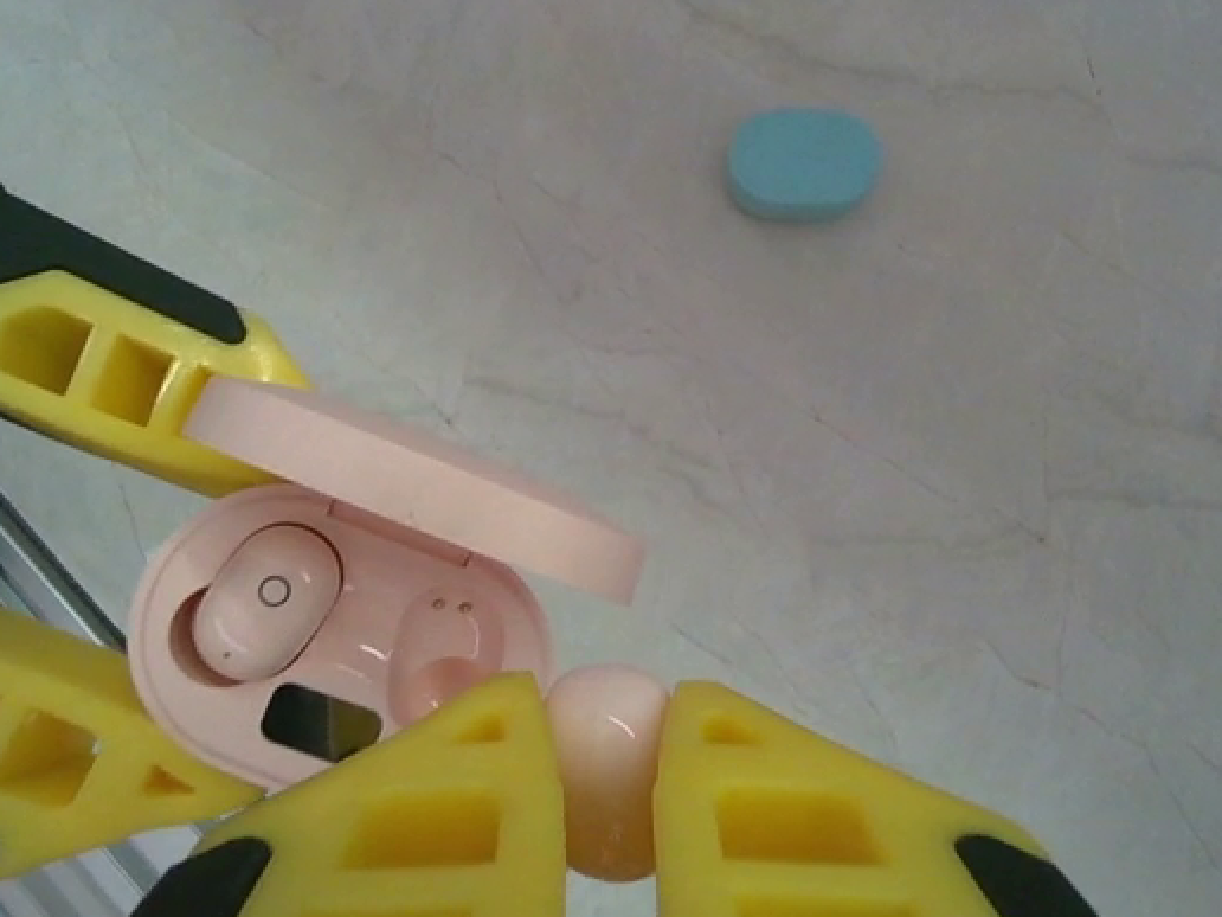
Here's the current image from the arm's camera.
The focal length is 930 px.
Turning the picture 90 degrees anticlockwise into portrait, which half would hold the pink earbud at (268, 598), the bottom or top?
bottom

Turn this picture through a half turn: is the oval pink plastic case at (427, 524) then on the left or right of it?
right

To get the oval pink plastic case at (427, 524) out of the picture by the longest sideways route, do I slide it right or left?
right

